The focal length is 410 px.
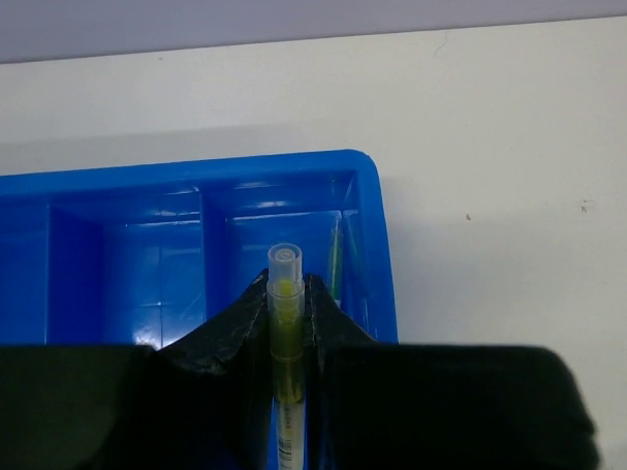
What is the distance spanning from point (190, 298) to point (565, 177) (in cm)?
27.1

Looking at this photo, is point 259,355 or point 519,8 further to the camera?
point 519,8

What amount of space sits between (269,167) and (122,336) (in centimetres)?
15.3

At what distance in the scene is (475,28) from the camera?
307mm

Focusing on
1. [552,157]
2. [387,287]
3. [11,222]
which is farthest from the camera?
[552,157]

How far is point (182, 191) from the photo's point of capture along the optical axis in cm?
21.1

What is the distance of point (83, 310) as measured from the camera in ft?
0.775

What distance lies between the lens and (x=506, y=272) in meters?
0.273

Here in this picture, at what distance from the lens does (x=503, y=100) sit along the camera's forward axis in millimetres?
296

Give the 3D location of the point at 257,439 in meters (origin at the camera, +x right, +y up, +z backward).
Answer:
(-0.012, -0.045, -0.089)

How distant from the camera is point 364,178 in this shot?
196 millimetres

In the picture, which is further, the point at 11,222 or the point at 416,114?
the point at 416,114

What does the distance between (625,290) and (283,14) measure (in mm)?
297

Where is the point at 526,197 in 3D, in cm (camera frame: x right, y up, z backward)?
(14.8, 2.6, -28.3)

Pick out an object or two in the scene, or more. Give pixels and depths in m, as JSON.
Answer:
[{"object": "tray", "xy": [122, 179], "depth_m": 0.196}, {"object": "thin pen", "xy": [285, 295], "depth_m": 0.106}]

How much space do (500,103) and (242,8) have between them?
0.634ft

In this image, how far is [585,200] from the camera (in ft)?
0.927

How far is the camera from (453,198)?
0.925 feet
